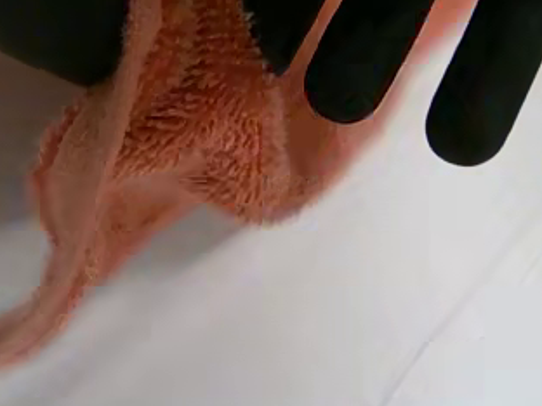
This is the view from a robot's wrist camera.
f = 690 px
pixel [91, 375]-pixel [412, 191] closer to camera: pixel [91, 375]
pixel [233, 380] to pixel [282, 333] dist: 3.0cm
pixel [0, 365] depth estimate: 20.6cm
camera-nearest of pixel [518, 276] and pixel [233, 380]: pixel [233, 380]
